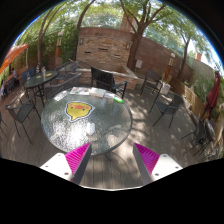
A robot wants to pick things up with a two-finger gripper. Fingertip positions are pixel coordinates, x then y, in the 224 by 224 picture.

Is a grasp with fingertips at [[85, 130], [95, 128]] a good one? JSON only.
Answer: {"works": true}

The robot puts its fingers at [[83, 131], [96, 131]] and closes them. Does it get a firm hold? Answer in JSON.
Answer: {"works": true}

